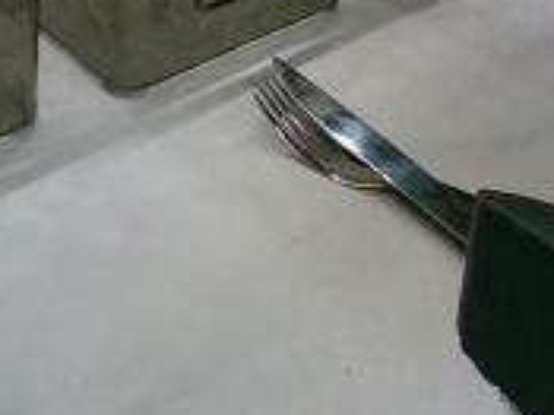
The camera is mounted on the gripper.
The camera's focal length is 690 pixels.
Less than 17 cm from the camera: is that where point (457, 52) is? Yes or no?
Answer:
no
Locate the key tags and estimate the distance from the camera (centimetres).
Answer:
not in this picture
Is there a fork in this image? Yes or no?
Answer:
yes
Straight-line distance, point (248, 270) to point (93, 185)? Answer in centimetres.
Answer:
6.3
